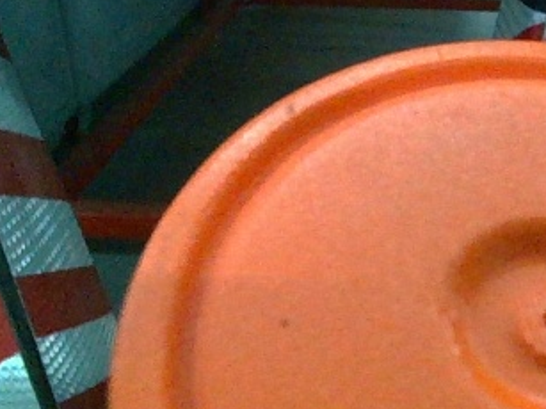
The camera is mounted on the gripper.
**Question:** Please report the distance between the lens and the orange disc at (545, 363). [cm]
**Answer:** 7 cm

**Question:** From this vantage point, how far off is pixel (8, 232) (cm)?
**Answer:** 61 cm

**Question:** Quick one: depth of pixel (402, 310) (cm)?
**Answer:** 8 cm

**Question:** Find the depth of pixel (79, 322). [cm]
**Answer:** 72 cm

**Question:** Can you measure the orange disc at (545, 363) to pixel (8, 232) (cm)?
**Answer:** 59 cm

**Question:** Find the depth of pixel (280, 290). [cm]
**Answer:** 8 cm

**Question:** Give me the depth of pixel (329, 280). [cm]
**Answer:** 8 cm

